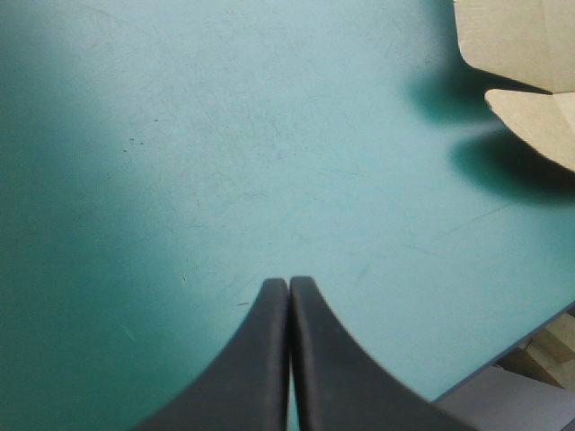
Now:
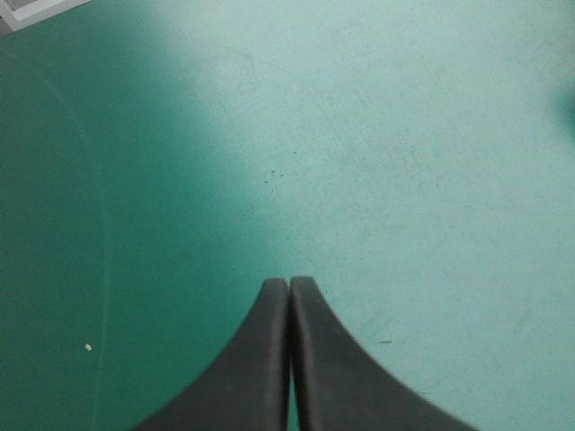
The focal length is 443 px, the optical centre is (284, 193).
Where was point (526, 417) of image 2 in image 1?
hidden
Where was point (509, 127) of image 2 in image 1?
[359, 99]
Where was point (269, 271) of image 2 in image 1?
[128, 244]
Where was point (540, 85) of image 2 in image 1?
[386, 62]
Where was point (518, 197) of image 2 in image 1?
[364, 164]
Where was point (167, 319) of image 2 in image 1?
[10, 300]
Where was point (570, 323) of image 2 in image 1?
[401, 274]
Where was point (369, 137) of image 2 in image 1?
[233, 106]
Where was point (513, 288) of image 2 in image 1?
[356, 246]
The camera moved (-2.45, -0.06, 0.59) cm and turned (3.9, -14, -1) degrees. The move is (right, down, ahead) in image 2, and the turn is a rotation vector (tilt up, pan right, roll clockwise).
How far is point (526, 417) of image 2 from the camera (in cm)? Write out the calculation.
Match in image 1: hidden, so can't triangulate
Estimated depth: about 28.5 cm
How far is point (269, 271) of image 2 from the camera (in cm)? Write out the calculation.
Match in image 1: (128, 244)
Lens distortion: small
Corrected for the turn = (128, 244) rotated by (-3.9, 14, 1) degrees = (240, 270)
Disparity in x = 240 - 269 = -29 px
Pixels from centre = 240 - 284 = -44 px
Depth = (focal length * move right - pixels from centre * move ahead) / disparity = (443 * (-2.45) - (-44) * 0.59) / (-29) = (-1085.35 - (-25.96)) / (-29) = -1059.39 / (-29) = 36.5 cm
